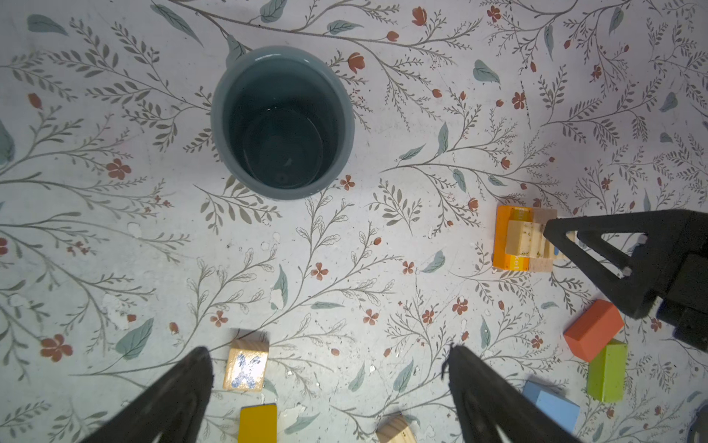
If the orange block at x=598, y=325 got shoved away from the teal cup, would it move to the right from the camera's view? Yes
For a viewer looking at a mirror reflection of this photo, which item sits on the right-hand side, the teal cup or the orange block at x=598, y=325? The teal cup
